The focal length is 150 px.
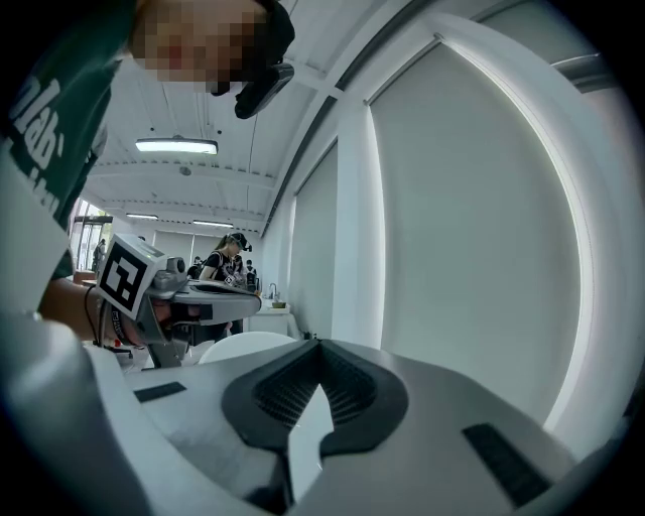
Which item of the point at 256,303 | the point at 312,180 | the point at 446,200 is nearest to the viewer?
the point at 256,303

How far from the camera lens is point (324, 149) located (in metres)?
1.45

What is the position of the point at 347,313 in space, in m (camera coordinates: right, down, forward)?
(0.112, 0.246, 0.712)

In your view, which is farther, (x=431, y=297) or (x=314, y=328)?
(x=314, y=328)

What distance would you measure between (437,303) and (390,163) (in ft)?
2.48

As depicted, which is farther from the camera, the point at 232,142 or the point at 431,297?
the point at 232,142

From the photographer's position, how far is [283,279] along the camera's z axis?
227.0cm

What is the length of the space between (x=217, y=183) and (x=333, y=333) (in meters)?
3.23

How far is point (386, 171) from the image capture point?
759 millimetres

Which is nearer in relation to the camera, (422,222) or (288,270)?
(422,222)

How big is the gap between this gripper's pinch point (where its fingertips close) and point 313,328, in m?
1.43

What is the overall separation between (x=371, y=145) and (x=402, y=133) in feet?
0.74

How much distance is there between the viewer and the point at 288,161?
1822mm

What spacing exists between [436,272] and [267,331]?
4.895 feet

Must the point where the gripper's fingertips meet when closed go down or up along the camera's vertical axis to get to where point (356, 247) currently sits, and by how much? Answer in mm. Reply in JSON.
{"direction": "up", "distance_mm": 127}

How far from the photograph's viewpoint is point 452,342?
16.22 inches

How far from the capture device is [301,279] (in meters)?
1.80

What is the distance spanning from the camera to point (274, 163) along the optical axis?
6.769 feet

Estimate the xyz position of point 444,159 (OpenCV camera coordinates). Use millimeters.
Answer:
(497, -425, 459)

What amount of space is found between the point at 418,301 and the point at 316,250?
42.72 inches

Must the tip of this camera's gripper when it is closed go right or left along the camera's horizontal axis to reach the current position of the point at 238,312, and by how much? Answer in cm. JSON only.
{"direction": "left", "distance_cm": 9.9}

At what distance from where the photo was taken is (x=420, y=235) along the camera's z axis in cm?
57.9

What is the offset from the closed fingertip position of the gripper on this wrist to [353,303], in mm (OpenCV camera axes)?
(141, 134, 575)

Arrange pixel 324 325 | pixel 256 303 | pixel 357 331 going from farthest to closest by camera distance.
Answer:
pixel 324 325 > pixel 357 331 > pixel 256 303

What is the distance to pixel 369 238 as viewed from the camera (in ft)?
2.39

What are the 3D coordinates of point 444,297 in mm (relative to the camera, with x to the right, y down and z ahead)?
(441, 127, 466)

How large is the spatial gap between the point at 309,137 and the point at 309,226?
1.11m
